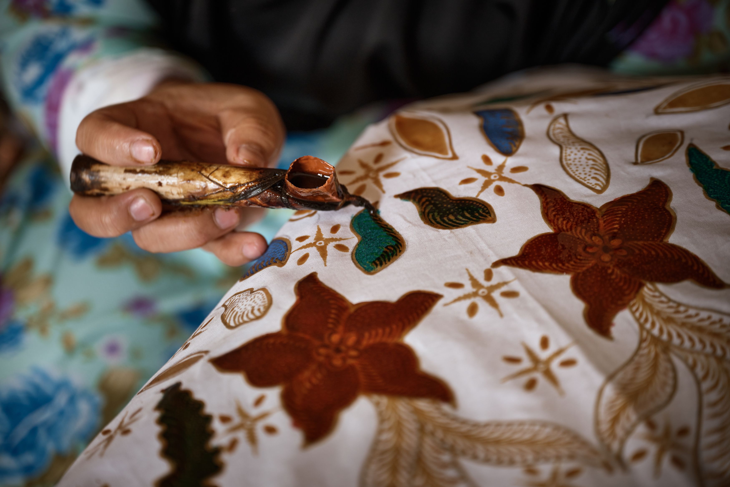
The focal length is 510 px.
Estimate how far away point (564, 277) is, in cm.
18.4
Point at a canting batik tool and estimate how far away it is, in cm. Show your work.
Pixel: (220, 183)
Edge pixels: (71, 177), (371, 205)
Apparent span = √((371 − 71)² + (205 − 177)²) = 301 px
Physical span ≈ 13.0 cm
Distance = focal length × physical span / apparent span = 510 × 13.0 / 301 = 22.0 cm
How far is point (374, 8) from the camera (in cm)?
32.5
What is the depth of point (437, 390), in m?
0.164
